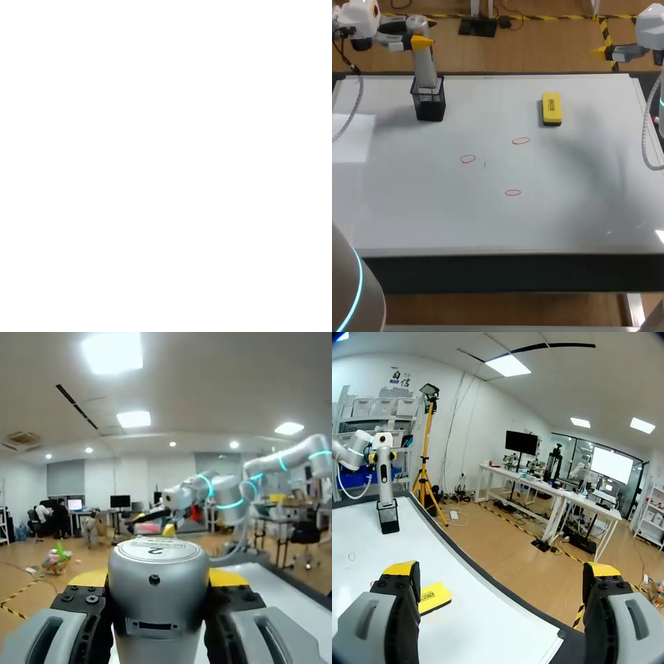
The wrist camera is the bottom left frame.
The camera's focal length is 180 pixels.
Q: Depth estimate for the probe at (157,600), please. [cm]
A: The depth is 6.5 centimeters.
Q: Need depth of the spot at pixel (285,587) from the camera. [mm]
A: Approximately 427 millimeters.
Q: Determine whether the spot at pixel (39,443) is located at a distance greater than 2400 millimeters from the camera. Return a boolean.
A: True
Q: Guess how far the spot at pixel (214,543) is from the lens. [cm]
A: That's 363.4 centimeters.
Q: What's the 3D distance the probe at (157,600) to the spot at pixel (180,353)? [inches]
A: Best guess: 86.4 inches.
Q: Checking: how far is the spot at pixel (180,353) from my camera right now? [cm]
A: About 147.3 centimeters from the camera.
